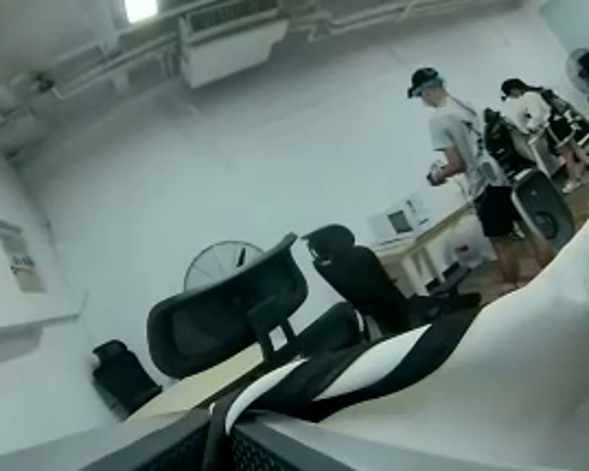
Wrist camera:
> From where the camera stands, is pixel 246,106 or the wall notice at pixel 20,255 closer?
the wall notice at pixel 20,255
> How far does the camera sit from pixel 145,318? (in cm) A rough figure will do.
265 centimetres
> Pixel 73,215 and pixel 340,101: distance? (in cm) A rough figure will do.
311 centimetres
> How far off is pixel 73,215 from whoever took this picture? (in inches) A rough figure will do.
102 inches
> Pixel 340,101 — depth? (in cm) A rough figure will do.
372 centimetres
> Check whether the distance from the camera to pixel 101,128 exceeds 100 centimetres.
yes
